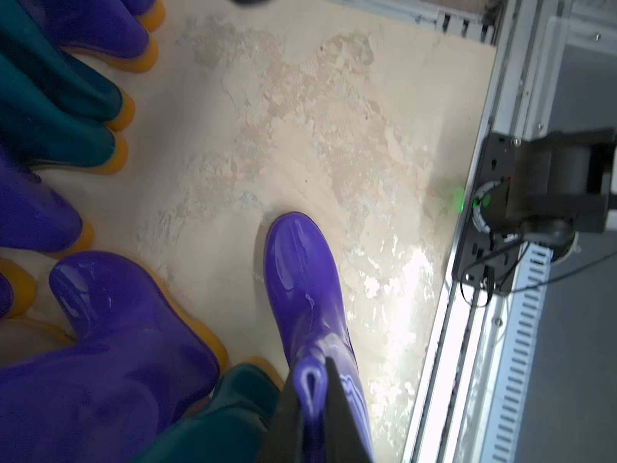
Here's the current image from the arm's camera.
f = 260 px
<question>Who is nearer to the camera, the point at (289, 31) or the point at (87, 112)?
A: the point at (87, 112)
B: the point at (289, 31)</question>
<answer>A: the point at (87, 112)</answer>
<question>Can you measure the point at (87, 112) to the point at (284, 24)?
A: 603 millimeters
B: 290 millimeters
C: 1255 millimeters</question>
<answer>B: 290 millimeters</answer>
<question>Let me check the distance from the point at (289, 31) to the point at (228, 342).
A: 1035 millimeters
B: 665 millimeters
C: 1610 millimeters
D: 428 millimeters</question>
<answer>D: 428 millimeters</answer>
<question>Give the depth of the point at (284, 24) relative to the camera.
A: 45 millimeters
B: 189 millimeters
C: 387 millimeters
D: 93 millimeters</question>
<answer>C: 387 millimeters</answer>
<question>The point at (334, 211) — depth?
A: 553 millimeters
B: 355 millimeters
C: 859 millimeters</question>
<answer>B: 355 millimeters</answer>
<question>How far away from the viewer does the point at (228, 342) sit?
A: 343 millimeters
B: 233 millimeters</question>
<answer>A: 343 millimeters</answer>
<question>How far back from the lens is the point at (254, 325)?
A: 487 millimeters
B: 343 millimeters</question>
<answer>B: 343 millimeters</answer>
